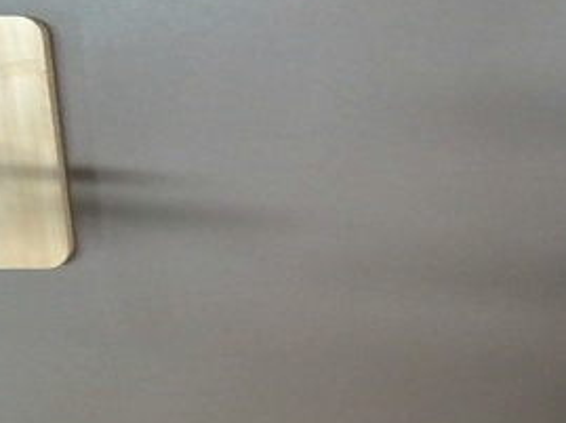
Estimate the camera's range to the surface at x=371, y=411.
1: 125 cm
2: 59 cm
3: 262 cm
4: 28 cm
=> 2
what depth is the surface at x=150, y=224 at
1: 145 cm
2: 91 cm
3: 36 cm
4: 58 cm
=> 4
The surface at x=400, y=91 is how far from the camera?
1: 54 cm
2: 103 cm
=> 1
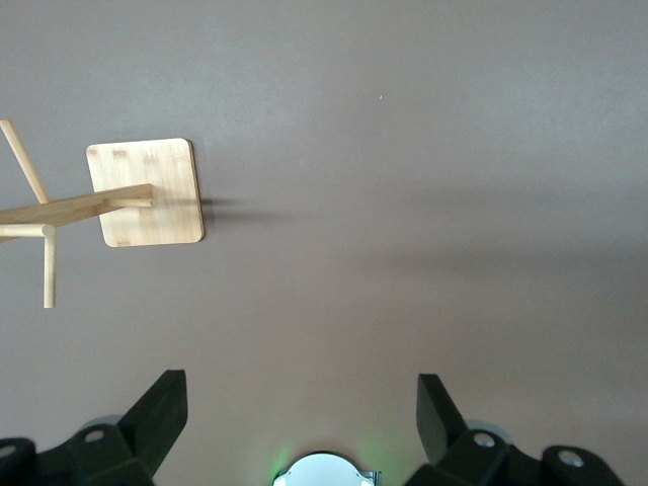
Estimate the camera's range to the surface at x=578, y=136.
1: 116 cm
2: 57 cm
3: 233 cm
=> 2
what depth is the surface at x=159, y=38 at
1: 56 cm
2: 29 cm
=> 1
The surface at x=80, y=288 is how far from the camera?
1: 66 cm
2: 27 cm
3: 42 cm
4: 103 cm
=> 1
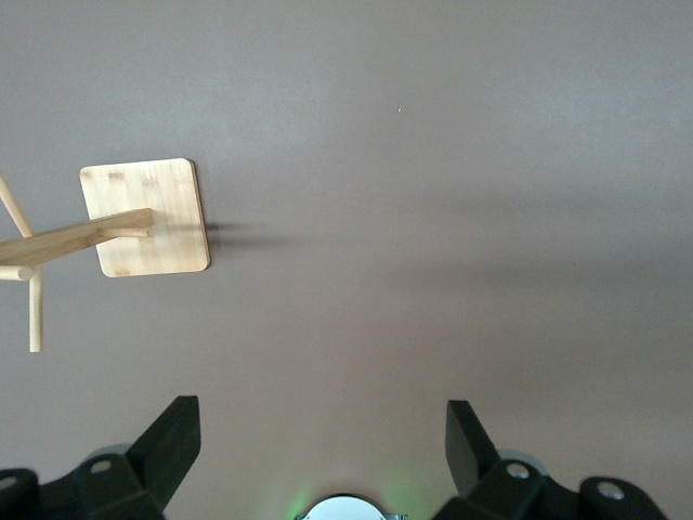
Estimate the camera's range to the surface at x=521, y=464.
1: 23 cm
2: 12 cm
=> 2
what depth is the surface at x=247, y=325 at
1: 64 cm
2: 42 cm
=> 1
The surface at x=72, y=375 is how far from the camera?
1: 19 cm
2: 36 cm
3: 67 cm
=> 3
